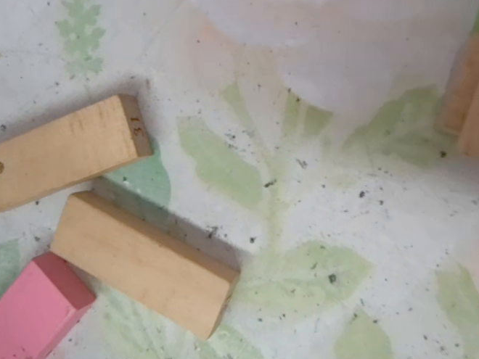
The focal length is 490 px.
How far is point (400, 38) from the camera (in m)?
0.18
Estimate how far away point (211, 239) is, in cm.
20.3
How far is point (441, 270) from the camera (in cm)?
18.7
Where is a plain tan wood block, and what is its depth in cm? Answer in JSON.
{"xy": [91, 141], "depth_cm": 19.4}
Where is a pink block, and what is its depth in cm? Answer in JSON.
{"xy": [47, 299], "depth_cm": 20.2}
